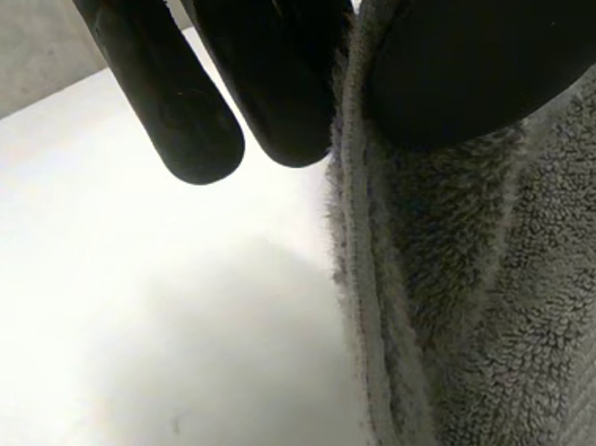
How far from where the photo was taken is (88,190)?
18.40 inches

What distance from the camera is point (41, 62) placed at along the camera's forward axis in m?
0.65

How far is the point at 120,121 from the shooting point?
551 millimetres

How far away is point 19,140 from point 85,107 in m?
0.06

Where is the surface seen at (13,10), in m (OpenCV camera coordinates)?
(-0.277, -0.209, 0.619)

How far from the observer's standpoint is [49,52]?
0.65 m

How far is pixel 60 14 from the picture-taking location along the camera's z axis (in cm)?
64.2

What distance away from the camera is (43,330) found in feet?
1.17

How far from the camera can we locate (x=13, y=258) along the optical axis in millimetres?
423

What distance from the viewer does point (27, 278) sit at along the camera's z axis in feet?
1.31

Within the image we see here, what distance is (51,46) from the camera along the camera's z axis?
2.124 feet

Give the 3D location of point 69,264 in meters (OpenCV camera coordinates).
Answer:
(-0.138, 0.025, 0.398)

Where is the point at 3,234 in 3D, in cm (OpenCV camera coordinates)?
(-20.1, 0.7, 45.1)
